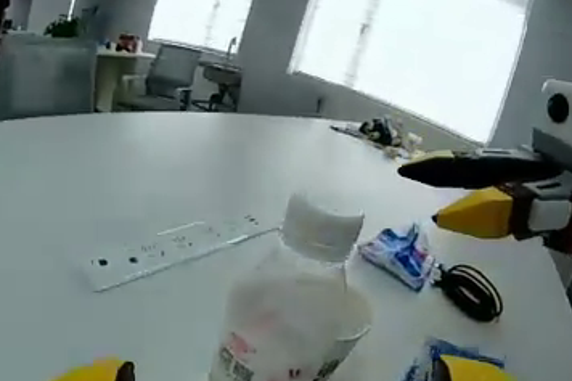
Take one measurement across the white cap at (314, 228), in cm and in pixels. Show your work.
Real span ≈ 3.0 cm
Edge pixels: (285, 219), (354, 241)
Span in the image = √((354 − 285)² + (241 − 219)²) = 72 px
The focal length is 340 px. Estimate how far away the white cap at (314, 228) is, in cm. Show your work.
Depth = focal length × real span ÷ span in the image = 340 × 3.0 ÷ 72 = 14.2 cm
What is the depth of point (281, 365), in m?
0.142
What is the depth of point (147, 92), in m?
2.781
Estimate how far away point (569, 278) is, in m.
1.657
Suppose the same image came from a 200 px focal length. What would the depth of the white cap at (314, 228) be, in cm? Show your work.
Depth = focal length × real span ÷ span in the image = 200 × 3.0 ÷ 72 = 8.3 cm
